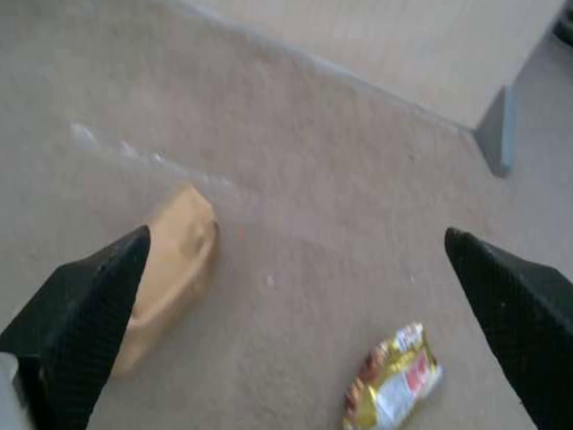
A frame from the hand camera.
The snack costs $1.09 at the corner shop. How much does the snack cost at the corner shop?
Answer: The snack costs $1.09.
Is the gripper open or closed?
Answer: The gripper is open.
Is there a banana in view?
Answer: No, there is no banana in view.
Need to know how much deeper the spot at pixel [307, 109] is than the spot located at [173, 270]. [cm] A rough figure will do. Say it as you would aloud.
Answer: thirty-five centimetres
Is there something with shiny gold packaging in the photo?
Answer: Yes, near the bottom.
